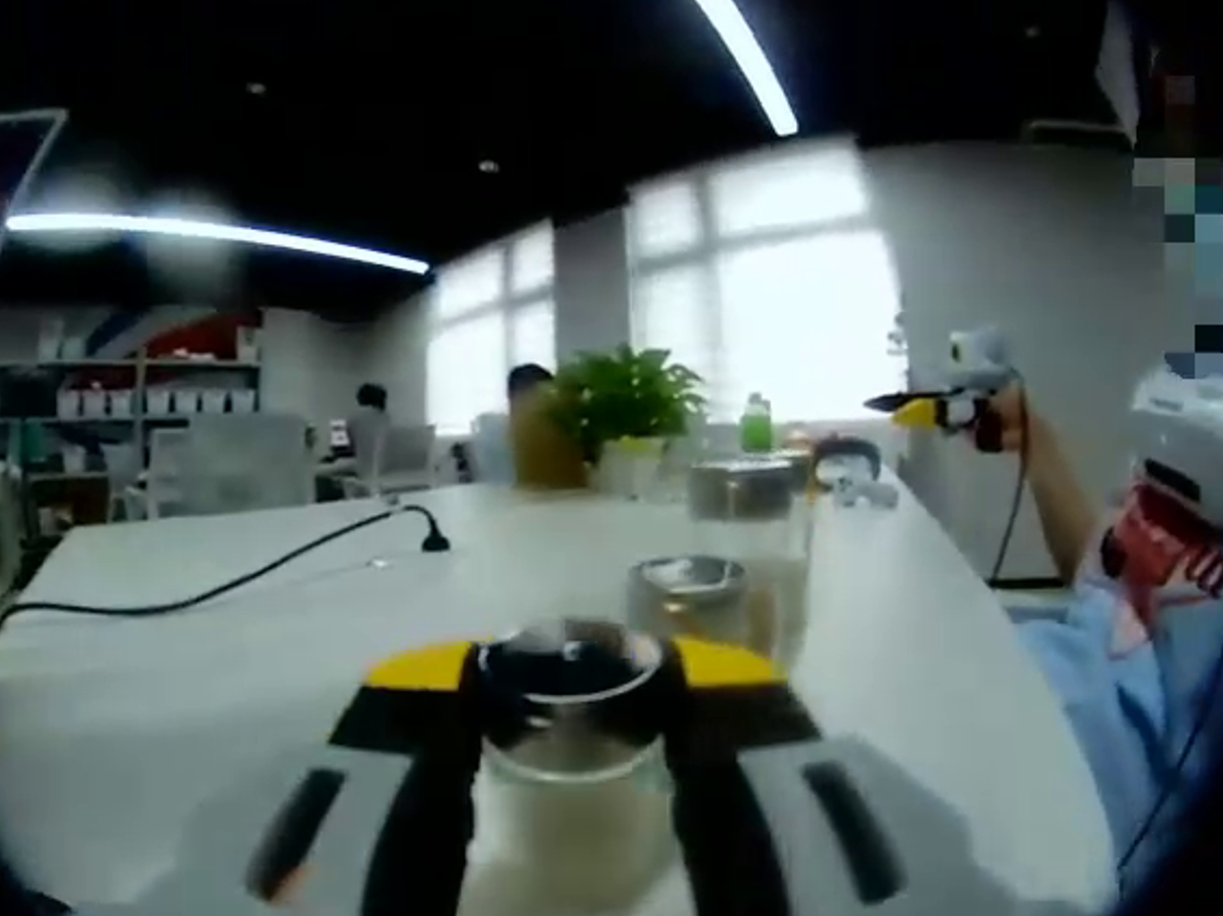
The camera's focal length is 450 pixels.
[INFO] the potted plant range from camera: 104.8 cm
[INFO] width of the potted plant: 31.4 cm
